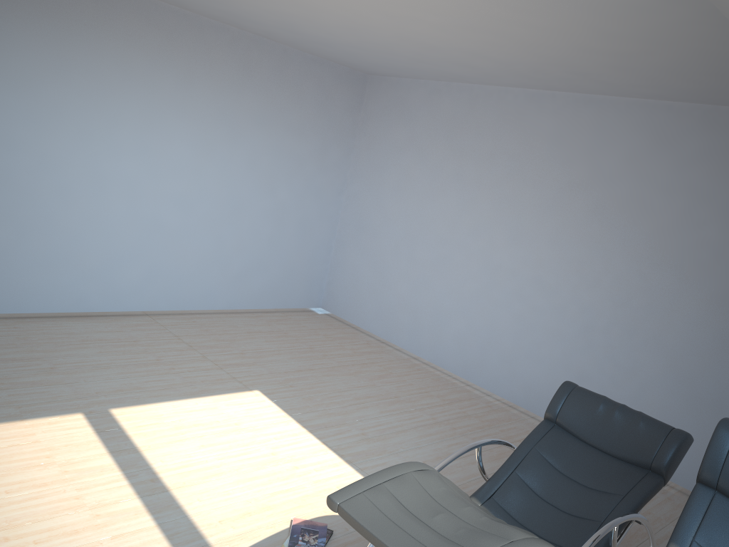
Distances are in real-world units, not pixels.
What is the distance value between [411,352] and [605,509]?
3852 mm

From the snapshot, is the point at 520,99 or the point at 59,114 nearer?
the point at 59,114

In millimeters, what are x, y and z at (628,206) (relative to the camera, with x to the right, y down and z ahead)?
(2208, -562, 5271)

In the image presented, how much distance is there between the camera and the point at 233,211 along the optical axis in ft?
22.0

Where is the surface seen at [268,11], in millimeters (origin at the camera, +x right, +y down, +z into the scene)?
(-759, -2075, 5007)

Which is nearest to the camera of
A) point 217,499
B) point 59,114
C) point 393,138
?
point 217,499

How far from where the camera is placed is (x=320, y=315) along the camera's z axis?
306 inches

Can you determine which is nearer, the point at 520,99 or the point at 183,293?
the point at 520,99

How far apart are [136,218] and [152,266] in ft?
1.73

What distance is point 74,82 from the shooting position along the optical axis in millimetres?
5305

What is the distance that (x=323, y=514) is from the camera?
356cm

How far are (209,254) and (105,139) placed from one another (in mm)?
1594

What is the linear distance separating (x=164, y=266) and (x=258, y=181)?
4.43 feet

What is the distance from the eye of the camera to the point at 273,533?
130 inches

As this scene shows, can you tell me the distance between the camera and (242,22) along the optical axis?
227 inches

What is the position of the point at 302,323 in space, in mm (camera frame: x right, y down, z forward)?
(-719, 571, 7282)

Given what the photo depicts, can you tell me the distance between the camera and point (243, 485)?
3682mm

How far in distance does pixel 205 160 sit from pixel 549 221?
3.40 m

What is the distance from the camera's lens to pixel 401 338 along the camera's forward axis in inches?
276

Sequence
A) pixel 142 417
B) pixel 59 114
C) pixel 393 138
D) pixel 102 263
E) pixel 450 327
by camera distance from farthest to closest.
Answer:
pixel 393 138, pixel 450 327, pixel 102 263, pixel 59 114, pixel 142 417

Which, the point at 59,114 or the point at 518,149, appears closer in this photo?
the point at 59,114

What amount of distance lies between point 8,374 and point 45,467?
128cm

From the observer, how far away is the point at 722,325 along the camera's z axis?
4753 millimetres
